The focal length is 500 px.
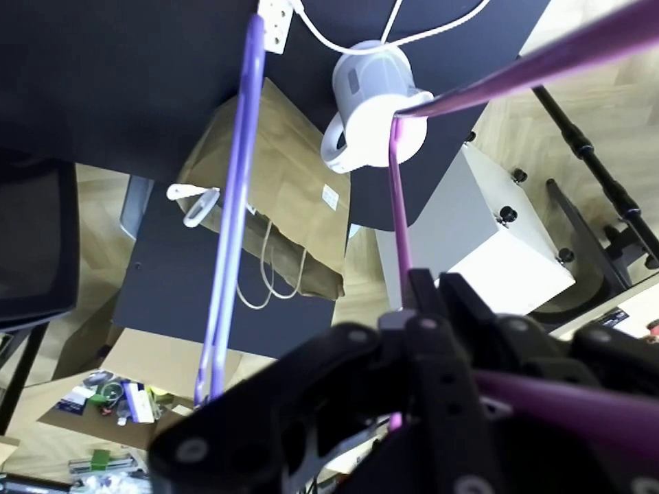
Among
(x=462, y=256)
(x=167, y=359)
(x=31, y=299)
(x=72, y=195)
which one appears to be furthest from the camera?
(x=167, y=359)

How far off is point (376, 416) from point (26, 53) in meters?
0.906

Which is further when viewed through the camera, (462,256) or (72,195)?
(462,256)

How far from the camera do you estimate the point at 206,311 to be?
3.333 ft

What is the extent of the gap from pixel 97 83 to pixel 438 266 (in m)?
1.086

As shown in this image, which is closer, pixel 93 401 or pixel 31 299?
pixel 31 299

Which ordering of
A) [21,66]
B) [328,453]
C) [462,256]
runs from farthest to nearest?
[462,256] > [21,66] > [328,453]

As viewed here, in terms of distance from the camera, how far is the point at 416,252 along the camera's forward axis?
1.698m

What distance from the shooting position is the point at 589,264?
87.80 inches

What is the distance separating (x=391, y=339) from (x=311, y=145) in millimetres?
774

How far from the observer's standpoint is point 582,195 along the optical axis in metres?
2.107

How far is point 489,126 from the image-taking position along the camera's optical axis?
1.837 m

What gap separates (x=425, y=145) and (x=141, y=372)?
161.7 cm

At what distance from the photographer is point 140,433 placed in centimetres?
249.6

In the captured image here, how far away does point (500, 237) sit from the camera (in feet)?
4.777

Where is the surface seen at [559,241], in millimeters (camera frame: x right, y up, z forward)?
(1047, 23, 2255)

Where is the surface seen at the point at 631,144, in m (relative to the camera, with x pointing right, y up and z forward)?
(1.190, 0.405, 1.944)

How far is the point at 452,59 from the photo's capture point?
0.862 m

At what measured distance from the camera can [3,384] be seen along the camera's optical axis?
2.438m

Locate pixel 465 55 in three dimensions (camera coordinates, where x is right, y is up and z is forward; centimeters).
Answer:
(23.4, 32.9, 86.0)

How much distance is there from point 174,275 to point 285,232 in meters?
0.370

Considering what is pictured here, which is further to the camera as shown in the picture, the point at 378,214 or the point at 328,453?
the point at 378,214

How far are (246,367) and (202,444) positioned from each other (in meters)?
2.711
